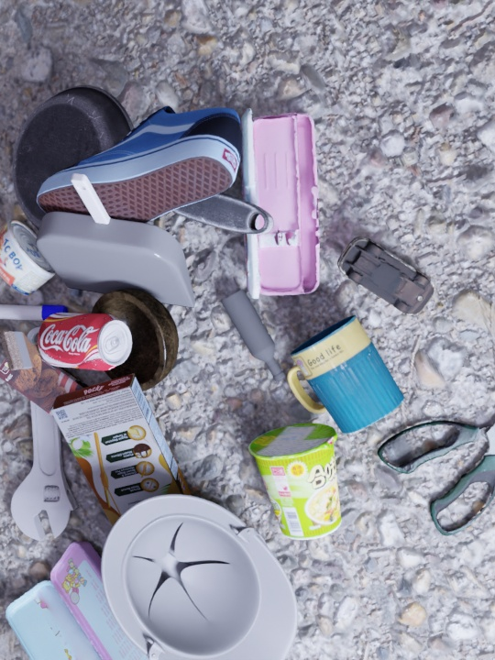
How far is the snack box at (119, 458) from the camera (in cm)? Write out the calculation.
Opposite edges: (90, 386), (144, 500)
True size ≈ 14.9 cm
Apparent size = √((144 − 90)² + (500 − 386)²) = 126 px
Focal length ≈ 840 px
Depth = focal length × true size / apparent size = 840 × 14.9 / 126 = 99.3 cm
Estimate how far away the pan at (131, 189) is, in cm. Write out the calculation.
Opposite edges: (14, 155), (241, 163)
True size ≈ 25.2 cm
Apparent size = √((241 − 14)² + (163 − 155)²) = 227 px
Depth = focal length × true size / apparent size = 840 × 25.2 / 227 = 93.3 cm
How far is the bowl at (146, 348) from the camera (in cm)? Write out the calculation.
Opposite edges: (144, 291), (144, 390)
True size ≈ 11.7 cm
Apparent size = 390 − 291 = 99 px
Depth = focal length × true size / apparent size = 840 × 11.7 / 99 = 99.3 cm
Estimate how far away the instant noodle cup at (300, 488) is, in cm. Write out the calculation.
Opposite edges: (297, 423), (297, 539)
True size ≈ 13.1 cm
Apparent size = 539 − 423 = 116 px
Depth = focal length × true size / apparent size = 840 × 13.1 / 116 = 94.9 cm
